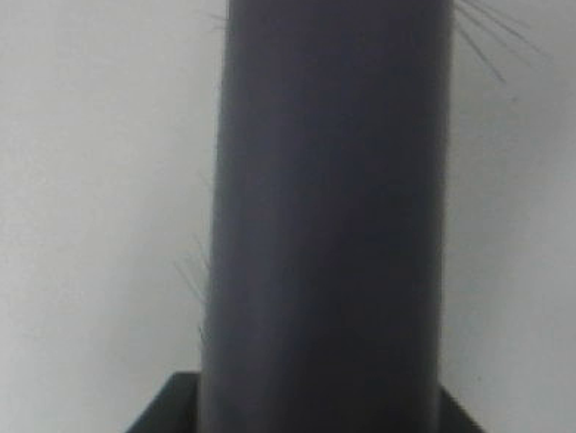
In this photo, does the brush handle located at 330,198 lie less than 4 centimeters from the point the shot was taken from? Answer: No
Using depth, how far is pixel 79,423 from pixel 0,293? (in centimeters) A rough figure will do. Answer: I'd say 4 centimeters.
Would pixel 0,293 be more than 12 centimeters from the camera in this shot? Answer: Yes
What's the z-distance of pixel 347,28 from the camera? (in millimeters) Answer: Looks like 91 millimeters.
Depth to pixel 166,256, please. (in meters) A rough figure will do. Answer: Maybe 0.21 meters.
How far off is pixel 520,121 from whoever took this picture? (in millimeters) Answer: That's 216 millimeters.
